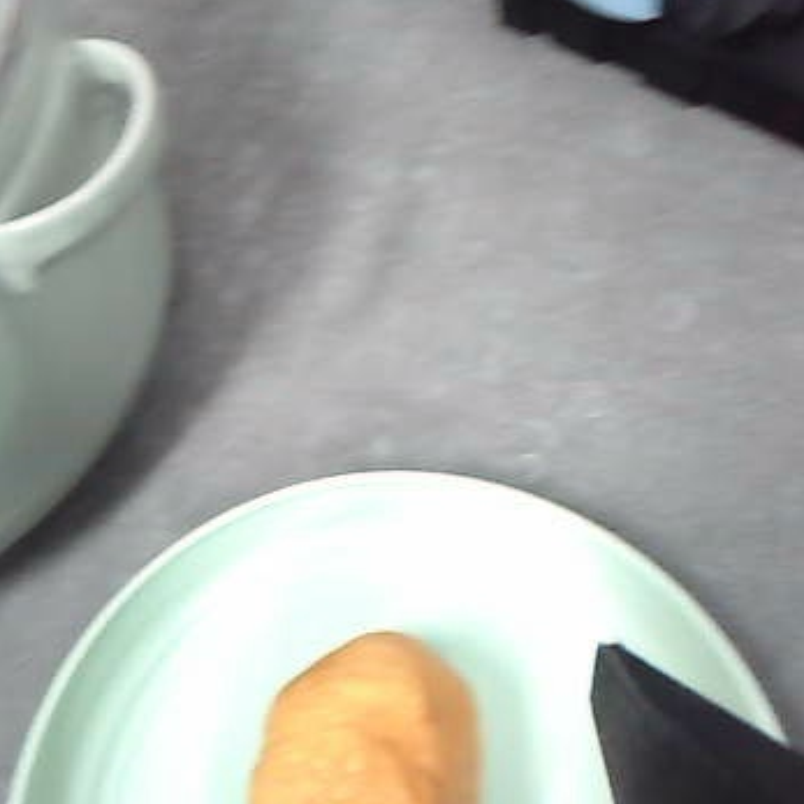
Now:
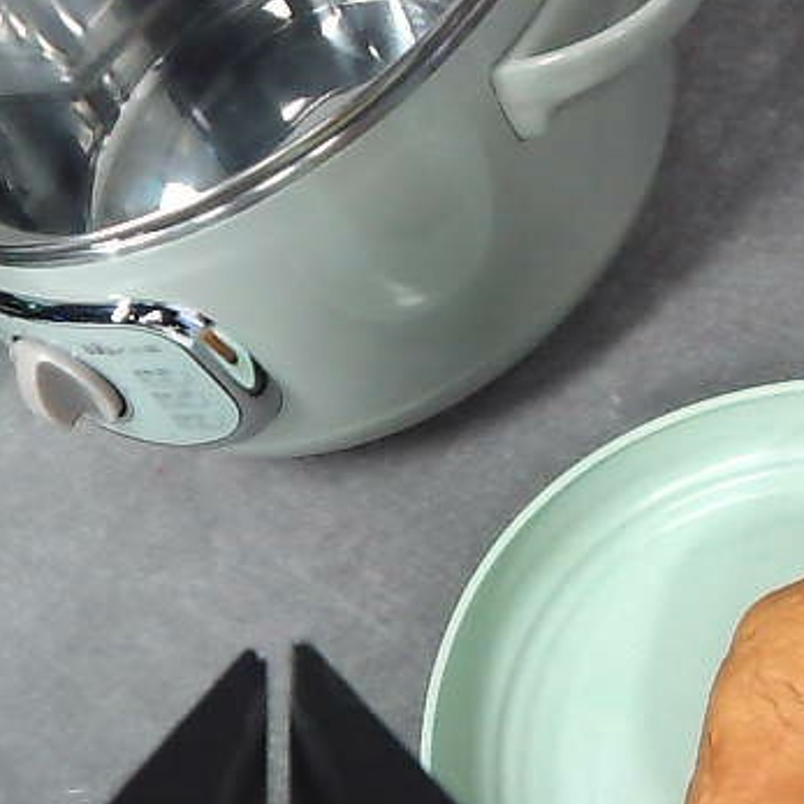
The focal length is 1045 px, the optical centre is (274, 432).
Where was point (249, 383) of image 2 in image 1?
out of view
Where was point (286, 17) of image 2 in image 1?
out of view
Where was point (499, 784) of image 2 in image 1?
out of view
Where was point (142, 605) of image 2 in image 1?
out of view
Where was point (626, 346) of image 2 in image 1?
[165, 469]
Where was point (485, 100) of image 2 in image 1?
out of view
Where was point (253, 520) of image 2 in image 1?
out of view
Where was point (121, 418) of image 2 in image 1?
out of view
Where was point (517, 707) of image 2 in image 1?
out of view
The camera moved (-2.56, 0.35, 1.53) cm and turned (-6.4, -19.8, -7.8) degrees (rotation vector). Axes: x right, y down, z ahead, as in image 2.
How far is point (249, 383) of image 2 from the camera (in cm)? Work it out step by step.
Same point in image 1: out of view, so can't triangulate
Depth by eye ~ 30.1 cm
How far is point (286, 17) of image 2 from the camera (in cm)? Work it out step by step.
Same point in image 1: out of view, so can't triangulate
Depth by eye ~ 41.8 cm
